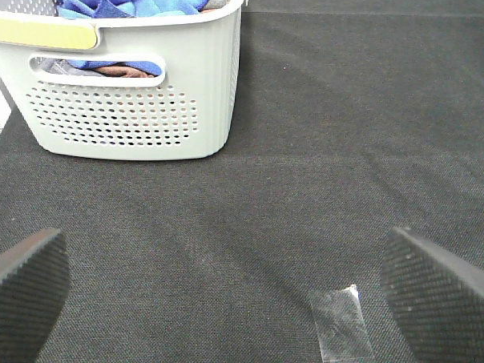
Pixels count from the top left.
The basket located at (125, 107): still ahead of the fingertips after they advance 100 millimetres in the direction they face? yep
How far laterally do the gripper fingers have to travel to be aligned with the basket located at (125, 107)? Write numbers in words. ninety-seven millimetres to the left
